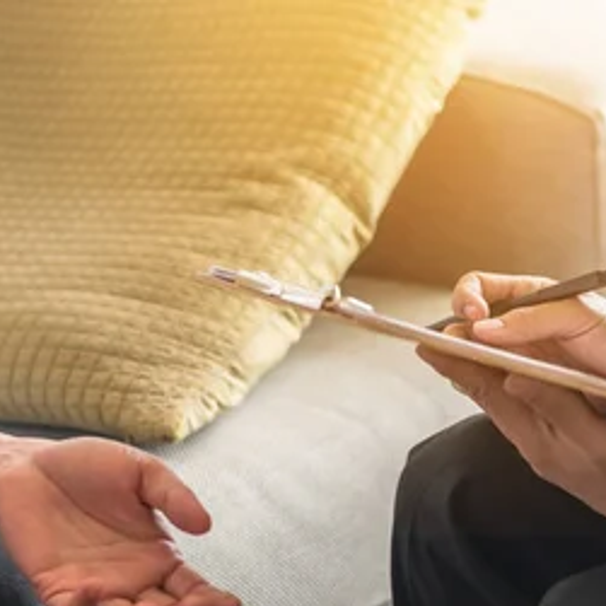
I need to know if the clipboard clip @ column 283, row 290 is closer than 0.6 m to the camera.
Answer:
nope
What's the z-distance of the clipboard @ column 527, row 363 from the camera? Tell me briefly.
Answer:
Close to 1.40 m.
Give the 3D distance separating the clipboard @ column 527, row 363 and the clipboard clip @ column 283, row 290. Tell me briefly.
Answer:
Close to 0.11 m.
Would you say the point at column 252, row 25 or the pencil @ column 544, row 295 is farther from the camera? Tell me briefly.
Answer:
That would be the point at column 252, row 25.
